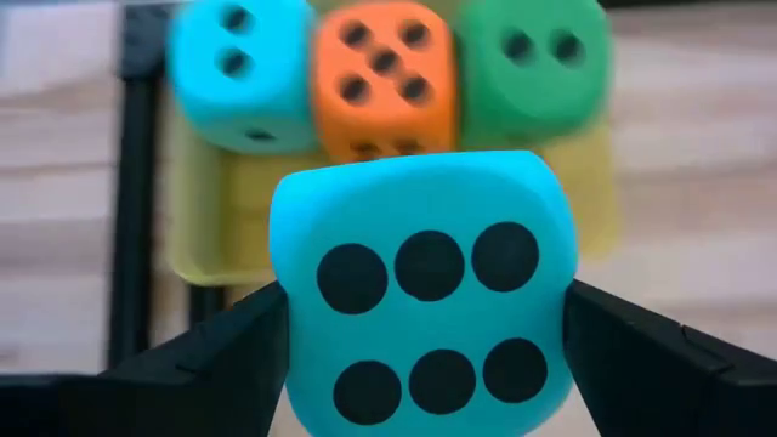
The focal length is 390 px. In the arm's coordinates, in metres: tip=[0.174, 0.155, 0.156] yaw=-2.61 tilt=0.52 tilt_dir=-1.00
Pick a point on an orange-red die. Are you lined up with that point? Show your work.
Orange-red die: pixel (386, 73)
Where the gripper would land: (428, 290)
Gap right in the image: about -0.015 m
Gap up in the image: about 0.115 m
Image right, in the arm's axes = (cos(yaw), sin(yaw)) = (cos(-2.61), sin(-2.61)) = (-0.862, -0.507)
Image up, in the arm's axes = (-sin(yaw), cos(yaw)) = (0.507, -0.862)
Move = gap right * image right + gap up * image up = -0.015 * (-0.862, -0.507) + 0.115 * (0.507, -0.862) = (0.071, -0.092) m
New position = tip + move = (0.174, 0.155) + (0.071, -0.092) = (0.245, 0.063) m
Length of the move = sqrt(0.071^2 + (-0.092)^2) = 0.116 m
Lined up (within 0.02 m)? 0.116 >= 0.02, so no
